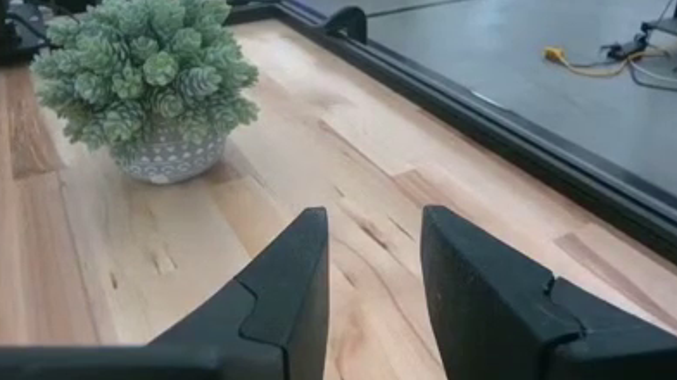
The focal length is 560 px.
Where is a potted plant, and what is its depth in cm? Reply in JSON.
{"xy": [144, 73], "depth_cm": 35.3}
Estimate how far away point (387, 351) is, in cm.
29.2
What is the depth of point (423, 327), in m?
0.305
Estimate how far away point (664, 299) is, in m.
0.322
